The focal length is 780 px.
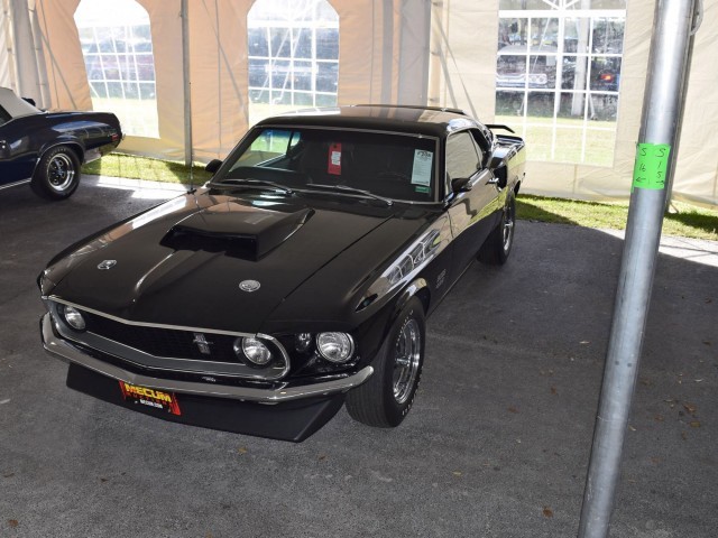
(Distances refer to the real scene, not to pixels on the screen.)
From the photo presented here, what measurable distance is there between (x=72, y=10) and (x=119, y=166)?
2605 mm

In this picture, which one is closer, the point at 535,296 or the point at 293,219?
the point at 293,219

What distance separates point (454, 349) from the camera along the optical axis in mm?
5498

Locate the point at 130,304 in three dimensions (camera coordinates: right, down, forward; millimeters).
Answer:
(-1140, 176, 3838)

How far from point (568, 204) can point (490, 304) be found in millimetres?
3954

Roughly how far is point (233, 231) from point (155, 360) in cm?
93

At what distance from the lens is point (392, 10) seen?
967cm

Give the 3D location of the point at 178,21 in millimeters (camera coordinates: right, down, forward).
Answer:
(-2570, -3532, 11002)

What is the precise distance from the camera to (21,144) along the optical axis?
8929 mm

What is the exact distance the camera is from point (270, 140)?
18.5 ft

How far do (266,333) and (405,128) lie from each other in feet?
7.67

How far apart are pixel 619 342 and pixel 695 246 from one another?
6243mm

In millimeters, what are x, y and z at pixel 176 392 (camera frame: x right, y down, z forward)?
(-889, 605, 3760)

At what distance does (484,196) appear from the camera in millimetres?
6039

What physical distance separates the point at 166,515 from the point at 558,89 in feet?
24.5

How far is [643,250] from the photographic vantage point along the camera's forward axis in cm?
246

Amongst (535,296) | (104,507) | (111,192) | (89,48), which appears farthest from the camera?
(89,48)

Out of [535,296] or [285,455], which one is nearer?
[285,455]

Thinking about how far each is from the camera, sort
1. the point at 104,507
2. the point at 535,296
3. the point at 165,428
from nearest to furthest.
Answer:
the point at 104,507 < the point at 165,428 < the point at 535,296

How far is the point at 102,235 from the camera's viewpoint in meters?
4.73

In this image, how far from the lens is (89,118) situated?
32.9ft

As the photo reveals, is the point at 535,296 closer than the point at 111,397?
No

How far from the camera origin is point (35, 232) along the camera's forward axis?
27.1 ft
